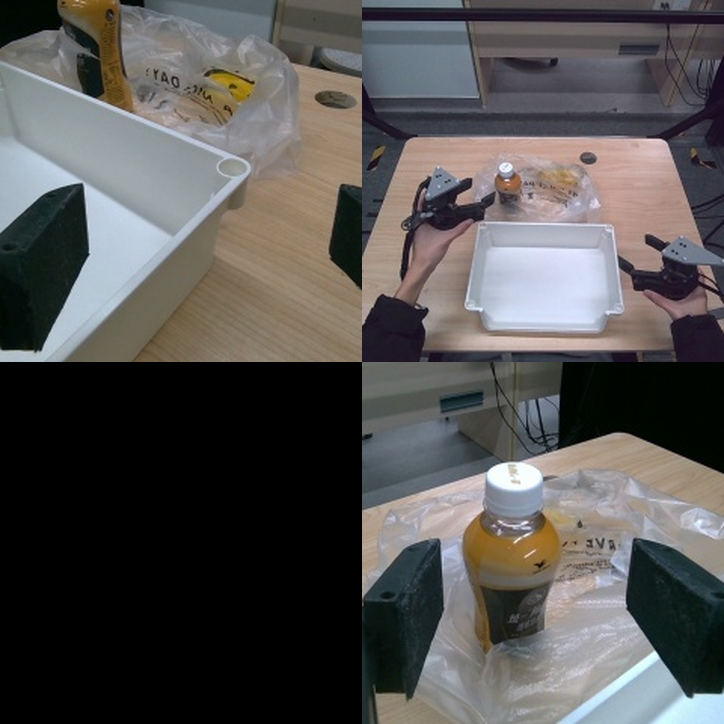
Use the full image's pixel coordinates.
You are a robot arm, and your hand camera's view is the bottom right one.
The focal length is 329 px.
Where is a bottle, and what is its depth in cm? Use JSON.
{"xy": [513, 566], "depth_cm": 17.3}
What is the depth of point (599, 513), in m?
0.35
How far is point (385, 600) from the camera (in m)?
0.07
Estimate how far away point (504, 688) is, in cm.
17.0
